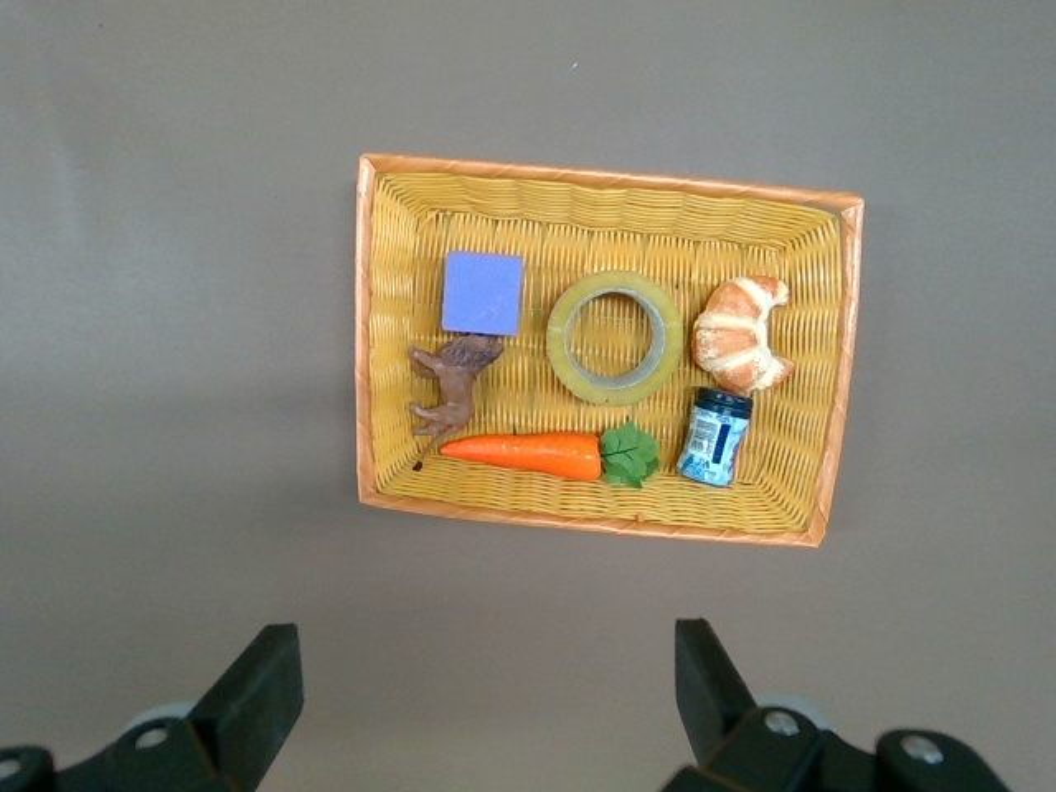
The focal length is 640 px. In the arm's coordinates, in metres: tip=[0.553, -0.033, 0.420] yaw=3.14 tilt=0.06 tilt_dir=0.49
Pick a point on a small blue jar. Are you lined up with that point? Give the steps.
Small blue jar: pixel (720, 416)
Going straight down, the gripper lands at: (539, 398)
Error right in the image ≈ 0.153 m
Error up in the image ≈ -0.011 m
Image right, in the arm's axes = (cos(yaw), sin(yaw)) = (cos(3.14), sin(3.14)) = (-1.000, 0.002)
Image up, in the arm's axes = (-sin(yaw), cos(yaw)) = (-0.002, -1.000)
Move = error right × image right + error up × image up = 0.153 × (-1.000, 0.002) + (-0.011) × (-0.002, -1.000) = (-0.153, 0.011) m
Target = tip + move = (0.553, -0.033) + (-0.153, 0.011) = (0.400, -0.022) m
Length of the move = √((-0.153)² + 0.011²) = 0.153 m
Lined up (within 0.02 m)? 0.153 ≥ 0.02, so no
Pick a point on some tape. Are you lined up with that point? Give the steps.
Tape: pixel (624, 388)
Going straight down, the gripper lands at: (539, 398)
Error right in the image ≈ 0.073 m
Error up in the image ≈ 0.014 m
Image right, in the arm's axes = (cos(yaw), sin(yaw)) = (cos(3.14), sin(3.14)) = (-1.000, 0.002)
Image up, in the arm's axes = (-sin(yaw), cos(yaw)) = (-0.002, -1.000)
Move = error right × image right + error up × image up = 0.073 × (-1.000, 0.002) + 0.014 × (-0.002, -1.000) = (-0.073, -0.014) m
Target = tip + move = (0.553, -0.033) + (-0.073, -0.014) = (0.480, -0.047) m
Length of the move = √((-0.073)² + (-0.014)²) = 0.074 m
Lined up (within 0.02 m)? 0.074 ≥ 0.02, so no
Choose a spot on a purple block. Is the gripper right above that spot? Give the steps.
Purple block: pixel (482, 281)
Going straight down, the gripper lands at: (539, 398)
Error right in the image ≈ -0.041 m
Error up in the image ≈ 0.103 m
Image right, in the arm's axes = (cos(yaw), sin(yaw)) = (cos(3.14), sin(3.14)) = (-1.000, 0.002)
Image up, in the arm's axes = (-sin(yaw), cos(yaw)) = (-0.002, -1.000)
Move = error right × image right + error up × image up = -0.041 × (-1.000, 0.002) + 0.103 × (-0.002, -1.000) = (0.041, -0.103) m
Target = tip + move = (0.553, -0.033) + (0.041, -0.103) = (0.594, -0.136) m
Length of the move = √(0.041² + (-0.103)²) = 0.111 m
Lined up (within 0.02 m)? 0.111 ≥ 0.02, so no
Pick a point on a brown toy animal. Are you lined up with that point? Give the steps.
Brown toy animal: pixel (459, 362)
Going straight down, the gripper lands at: (539, 398)
Error right in the image ≈ -0.066 m
Error up in the image ≈ 0.036 m
Image right, in the arm's axes = (cos(yaw), sin(yaw)) = (cos(3.14), sin(3.14)) = (-1.000, 0.002)
Image up, in the arm's axes = (-sin(yaw), cos(yaw)) = (-0.002, -1.000)
Move = error right × image right + error up × image up = -0.066 × (-1.000, 0.002) + 0.036 × (-0.002, -1.000) = (0.066, -0.036) m
Target = tip + move = (0.553, -0.033) + (0.066, -0.036) = (0.619, -0.069) m
Length of the move = √(0.066² + (-0.036)²) = 0.075 m
Lined up (within 0.02 m)? 0.075 ≥ 0.02, so no
